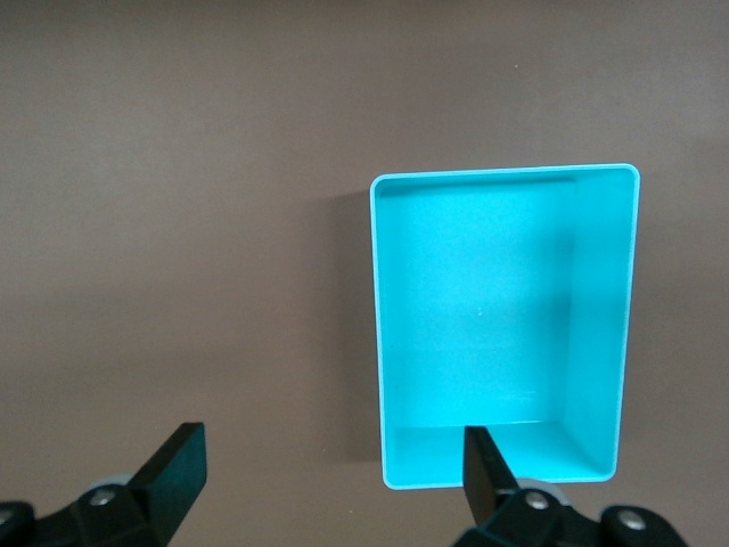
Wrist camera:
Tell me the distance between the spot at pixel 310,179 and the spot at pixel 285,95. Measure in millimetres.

93 mm

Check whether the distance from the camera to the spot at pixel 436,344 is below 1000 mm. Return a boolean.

True

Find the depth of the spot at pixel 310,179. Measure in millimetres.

492 mm or so.

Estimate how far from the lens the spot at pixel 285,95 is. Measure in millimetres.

Its depth is about 475 mm.

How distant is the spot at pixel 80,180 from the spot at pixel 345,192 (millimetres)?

About 301 mm, straight-line.

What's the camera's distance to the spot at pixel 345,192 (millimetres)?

Its depth is about 494 mm.

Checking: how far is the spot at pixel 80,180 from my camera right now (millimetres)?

494 mm, roughly.

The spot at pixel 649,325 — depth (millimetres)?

Looks like 519 mm.

